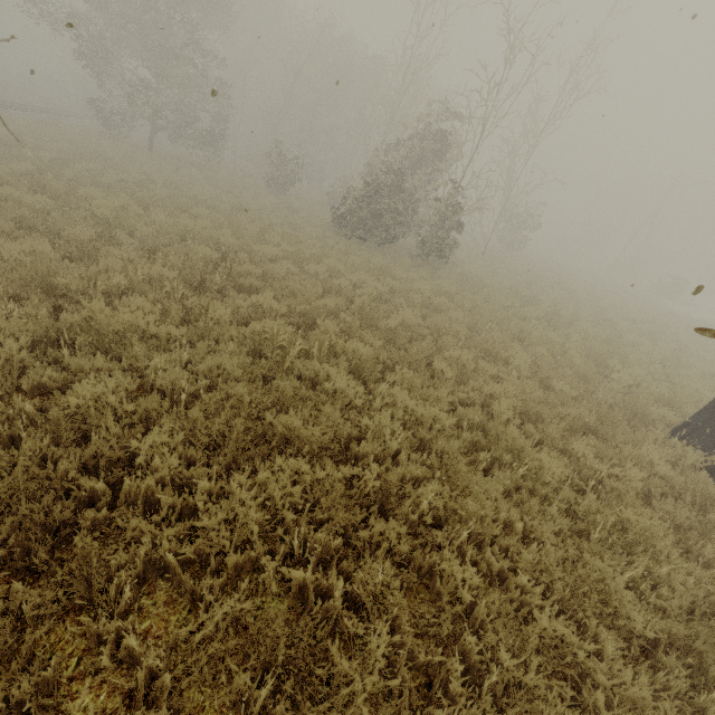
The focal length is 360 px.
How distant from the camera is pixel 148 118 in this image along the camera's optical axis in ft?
84.8

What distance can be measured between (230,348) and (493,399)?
4796mm

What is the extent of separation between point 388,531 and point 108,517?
252 cm

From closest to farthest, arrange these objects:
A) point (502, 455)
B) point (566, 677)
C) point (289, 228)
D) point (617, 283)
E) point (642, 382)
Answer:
point (566, 677)
point (502, 455)
point (642, 382)
point (289, 228)
point (617, 283)

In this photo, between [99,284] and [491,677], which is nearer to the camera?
[491,677]

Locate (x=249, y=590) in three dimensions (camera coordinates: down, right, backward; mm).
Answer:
(1900, -879, -2916)

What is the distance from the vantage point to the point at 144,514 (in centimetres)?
339

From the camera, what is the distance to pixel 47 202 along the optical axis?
955cm

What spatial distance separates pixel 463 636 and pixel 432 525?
4.14 feet

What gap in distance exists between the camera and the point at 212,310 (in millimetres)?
6586

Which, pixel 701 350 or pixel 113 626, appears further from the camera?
pixel 701 350

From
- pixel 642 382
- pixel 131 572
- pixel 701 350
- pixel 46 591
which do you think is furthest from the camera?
pixel 701 350

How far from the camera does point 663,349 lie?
1498 cm

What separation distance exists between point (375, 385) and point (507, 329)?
6397 millimetres

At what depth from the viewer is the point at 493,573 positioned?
372 centimetres

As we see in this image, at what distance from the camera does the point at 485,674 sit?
299cm

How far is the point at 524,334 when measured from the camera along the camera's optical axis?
10523mm

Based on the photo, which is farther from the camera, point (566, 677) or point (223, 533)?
point (566, 677)

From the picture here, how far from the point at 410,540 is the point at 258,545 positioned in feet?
4.86

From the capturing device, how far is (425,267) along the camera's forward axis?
49.5 ft

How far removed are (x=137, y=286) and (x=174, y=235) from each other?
4612mm

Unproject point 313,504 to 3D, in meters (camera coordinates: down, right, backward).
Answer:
(1.56, -0.47, -3.80)
